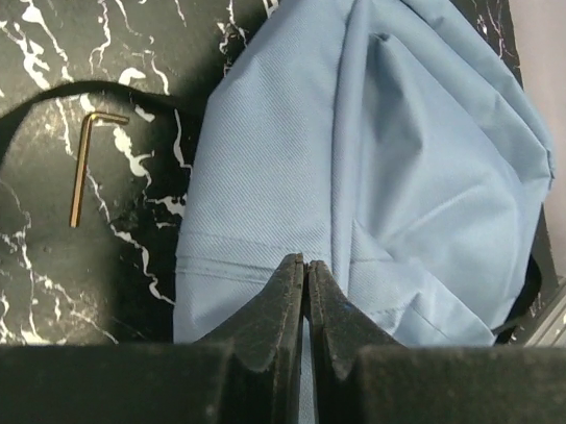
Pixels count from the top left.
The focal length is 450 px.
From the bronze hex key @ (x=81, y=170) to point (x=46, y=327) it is 3.2 in.
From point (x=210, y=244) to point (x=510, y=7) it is 17.6 in.
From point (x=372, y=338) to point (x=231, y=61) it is 9.3 in.
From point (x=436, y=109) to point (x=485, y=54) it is 3.4 in.
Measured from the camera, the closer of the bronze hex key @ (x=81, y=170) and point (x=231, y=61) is the bronze hex key @ (x=81, y=170).
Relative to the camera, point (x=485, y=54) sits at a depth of 11.9 in.
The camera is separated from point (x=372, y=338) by 3.2 in.
